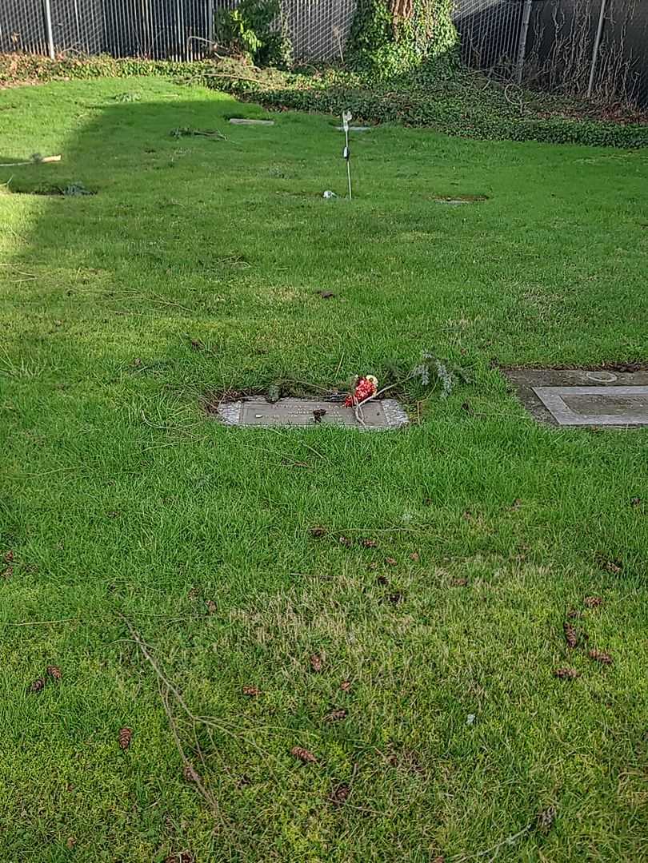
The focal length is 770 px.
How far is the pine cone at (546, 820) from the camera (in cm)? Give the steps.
Edges: (546, 807), (546, 831)
Actual span: about 5.4 cm
Span in pixels = 831 - 807 = 24 px
Distance from the camera = focal length * actual span / span in pixels = 770 * 5.4 / 24 = 173.2 cm
